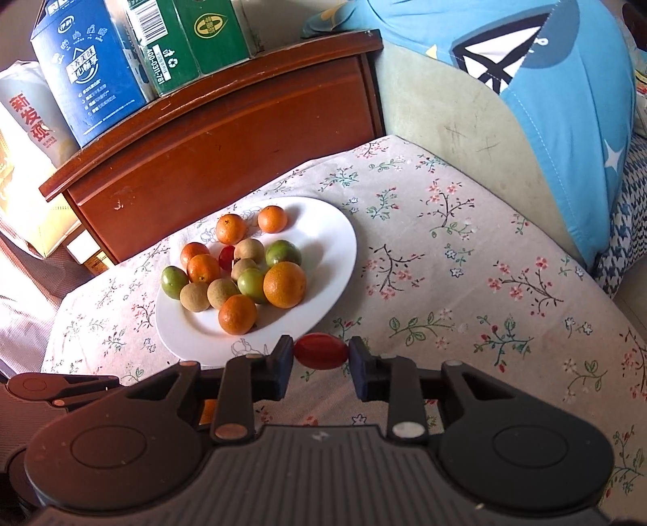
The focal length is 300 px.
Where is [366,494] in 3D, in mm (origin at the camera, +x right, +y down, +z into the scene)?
(8, 37, 39)

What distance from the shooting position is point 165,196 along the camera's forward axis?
0.354 metres

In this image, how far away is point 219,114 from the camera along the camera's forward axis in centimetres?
31.2

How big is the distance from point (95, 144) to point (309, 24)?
1.566 feet

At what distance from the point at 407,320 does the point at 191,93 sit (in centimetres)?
31.7

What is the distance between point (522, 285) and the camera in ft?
0.599

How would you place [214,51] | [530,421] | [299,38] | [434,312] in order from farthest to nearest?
[299,38]
[214,51]
[434,312]
[530,421]

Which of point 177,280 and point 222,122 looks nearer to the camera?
point 177,280

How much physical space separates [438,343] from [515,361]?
0.176 feet

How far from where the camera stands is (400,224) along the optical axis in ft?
0.855

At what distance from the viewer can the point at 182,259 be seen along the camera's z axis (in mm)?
286

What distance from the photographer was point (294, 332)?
20.5 centimetres

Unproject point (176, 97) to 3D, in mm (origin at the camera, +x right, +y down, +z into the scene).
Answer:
(-159, -194, 268)

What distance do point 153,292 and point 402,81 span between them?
0.383m

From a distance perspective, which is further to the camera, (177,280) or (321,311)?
(177,280)

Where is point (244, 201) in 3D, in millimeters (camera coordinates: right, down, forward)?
(-96, -91, 372)

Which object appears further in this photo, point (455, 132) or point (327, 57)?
point (327, 57)

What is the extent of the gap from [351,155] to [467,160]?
158 mm

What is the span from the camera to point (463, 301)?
0.630 feet

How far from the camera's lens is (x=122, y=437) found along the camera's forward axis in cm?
4.6

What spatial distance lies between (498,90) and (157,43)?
334 millimetres

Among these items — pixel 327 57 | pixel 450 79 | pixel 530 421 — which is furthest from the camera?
pixel 327 57

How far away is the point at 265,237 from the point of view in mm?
307
